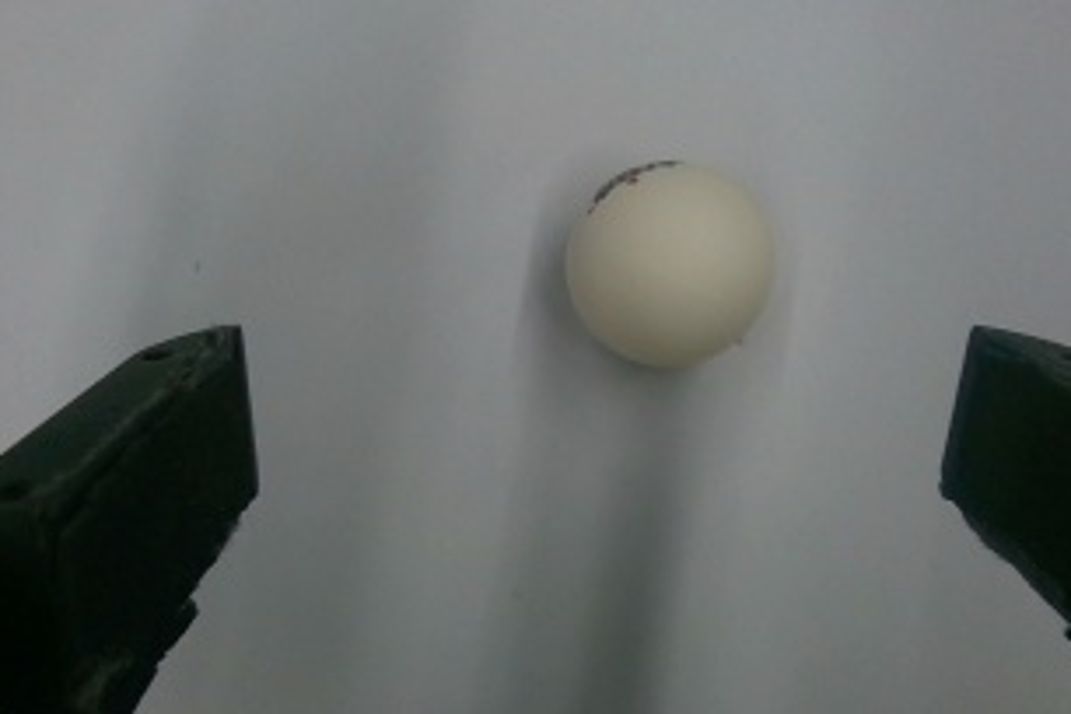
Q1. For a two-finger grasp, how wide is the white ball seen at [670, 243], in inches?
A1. about 1.4 inches

